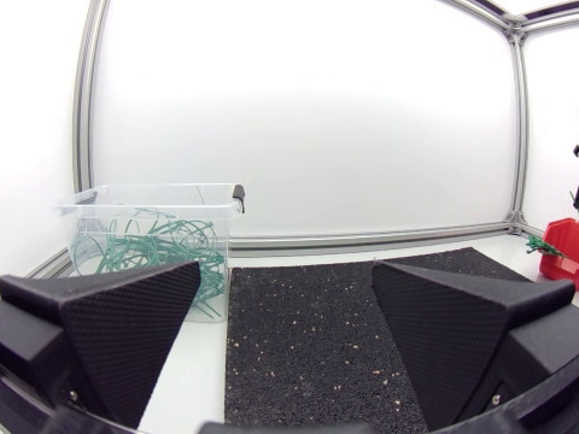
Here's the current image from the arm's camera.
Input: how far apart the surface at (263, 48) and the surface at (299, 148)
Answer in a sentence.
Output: I'd say 0.248 m.
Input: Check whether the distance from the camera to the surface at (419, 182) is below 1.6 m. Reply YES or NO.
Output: YES.
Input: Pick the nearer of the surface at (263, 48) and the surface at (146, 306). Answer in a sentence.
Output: It looks like the surface at (146, 306) is nearer.
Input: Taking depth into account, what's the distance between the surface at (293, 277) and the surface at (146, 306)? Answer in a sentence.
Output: They're about 0.440 m apart.
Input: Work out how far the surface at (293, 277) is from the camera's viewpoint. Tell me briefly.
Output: 0.491 m from the camera.
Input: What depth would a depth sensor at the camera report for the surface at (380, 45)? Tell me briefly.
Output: Somewhere near 0.562 m.
